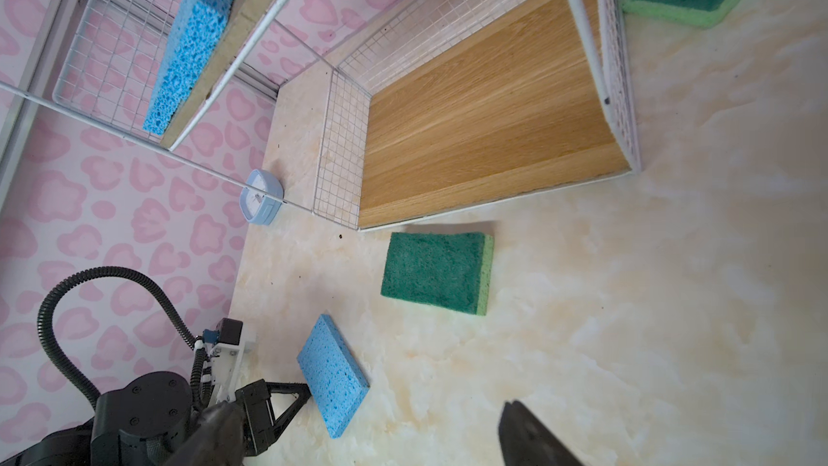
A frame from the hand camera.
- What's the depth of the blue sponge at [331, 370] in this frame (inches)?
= 16.0
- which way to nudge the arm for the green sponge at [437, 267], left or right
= right
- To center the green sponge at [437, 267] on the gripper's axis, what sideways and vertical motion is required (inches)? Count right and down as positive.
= 2.6, 3.2
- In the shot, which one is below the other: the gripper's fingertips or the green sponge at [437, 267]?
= the gripper's fingertips
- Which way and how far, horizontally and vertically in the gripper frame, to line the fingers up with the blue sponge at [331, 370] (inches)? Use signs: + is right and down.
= -1.9, 9.2
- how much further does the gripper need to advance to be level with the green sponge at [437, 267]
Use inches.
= 8.3
